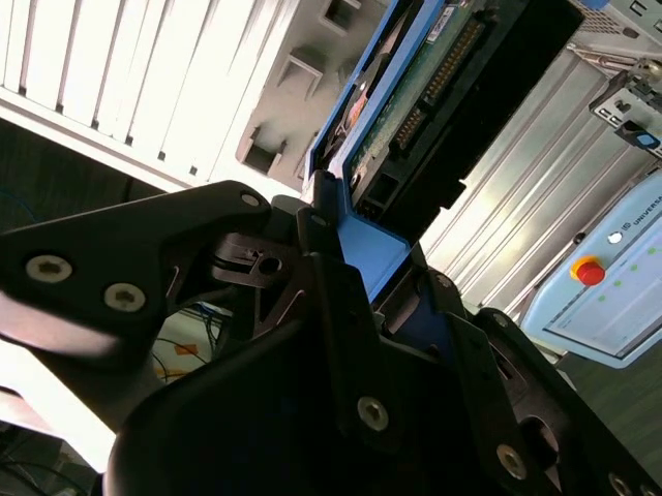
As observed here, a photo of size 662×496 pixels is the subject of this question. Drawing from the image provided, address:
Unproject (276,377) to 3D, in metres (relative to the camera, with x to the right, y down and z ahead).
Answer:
(-0.009, 0.023, 0.072)

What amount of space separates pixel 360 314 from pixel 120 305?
4.6 centimetres

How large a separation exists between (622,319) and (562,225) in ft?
0.576

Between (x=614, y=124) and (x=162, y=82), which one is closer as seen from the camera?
(x=614, y=124)

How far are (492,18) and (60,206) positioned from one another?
1.681 m

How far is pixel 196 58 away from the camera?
1.420ft

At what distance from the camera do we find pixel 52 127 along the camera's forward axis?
0.472 metres

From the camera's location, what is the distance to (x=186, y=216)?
0.096 meters

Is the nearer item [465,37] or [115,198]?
[465,37]

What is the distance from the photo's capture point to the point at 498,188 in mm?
504

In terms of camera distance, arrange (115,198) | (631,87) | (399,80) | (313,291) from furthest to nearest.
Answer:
(115,198), (631,87), (399,80), (313,291)

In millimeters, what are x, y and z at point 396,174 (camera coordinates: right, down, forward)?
(21, -23, 129)

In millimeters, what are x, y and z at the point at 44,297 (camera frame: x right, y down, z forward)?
(-46, 8, 65)

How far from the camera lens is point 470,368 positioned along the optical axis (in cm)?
9.0

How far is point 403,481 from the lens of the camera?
68mm

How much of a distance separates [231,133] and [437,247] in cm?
29.9

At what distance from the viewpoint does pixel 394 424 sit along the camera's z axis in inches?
2.72

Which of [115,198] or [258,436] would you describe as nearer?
[258,436]

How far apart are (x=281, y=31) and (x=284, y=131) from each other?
102mm

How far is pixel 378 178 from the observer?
13.1cm

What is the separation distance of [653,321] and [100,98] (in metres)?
0.780

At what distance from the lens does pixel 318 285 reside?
0.294ft

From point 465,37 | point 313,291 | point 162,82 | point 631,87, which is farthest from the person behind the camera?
point 162,82
